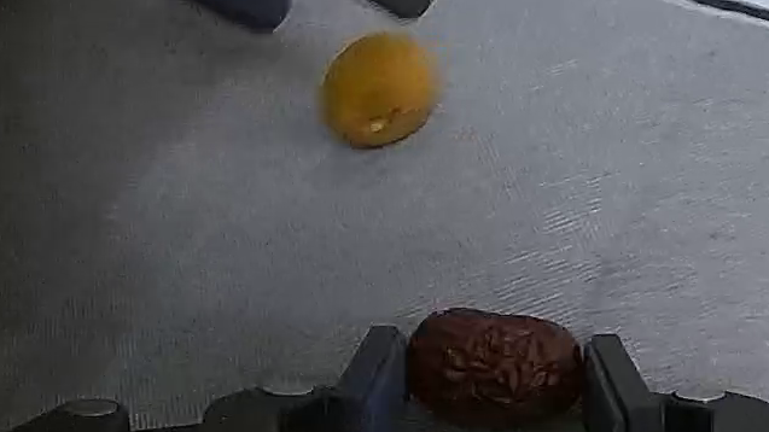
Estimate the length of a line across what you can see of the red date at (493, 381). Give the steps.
True size ≈ 1.9 cm
Opposite edges: (489, 428), (500, 313)
Size in the image = √((500 - 489)² + (428 - 313)²) = 116 px
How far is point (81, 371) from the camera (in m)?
0.186
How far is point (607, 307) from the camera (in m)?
0.189
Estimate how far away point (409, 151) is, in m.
0.225
